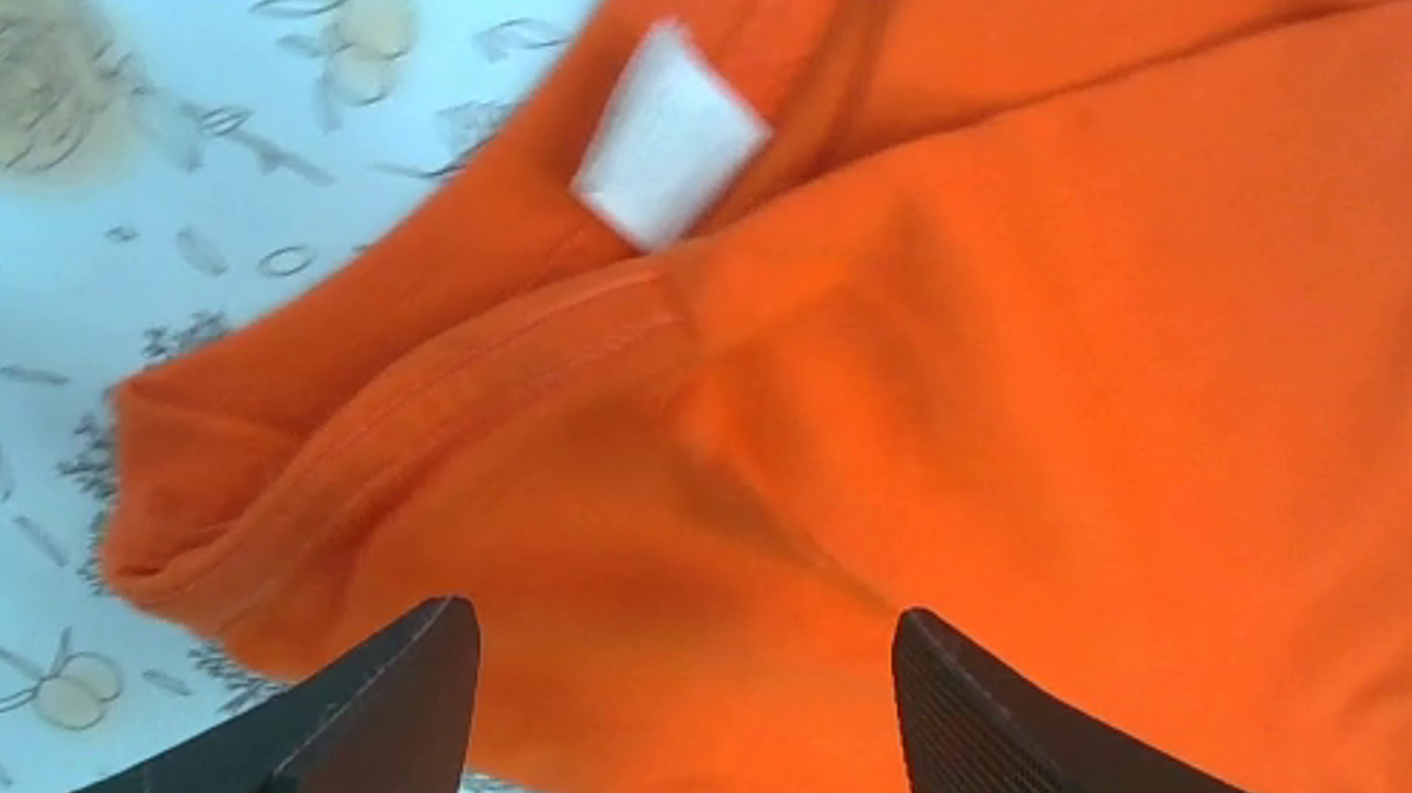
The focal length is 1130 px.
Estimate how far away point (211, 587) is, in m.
0.167
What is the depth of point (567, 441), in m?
0.170
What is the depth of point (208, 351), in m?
0.171
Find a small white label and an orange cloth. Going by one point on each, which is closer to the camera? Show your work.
Small white label: pixel (680, 133), depth ≈ 16.7 cm
Orange cloth: pixel (1151, 314), depth ≈ 18.8 cm
Depths: 16.7 < 18.8
Closer: small white label
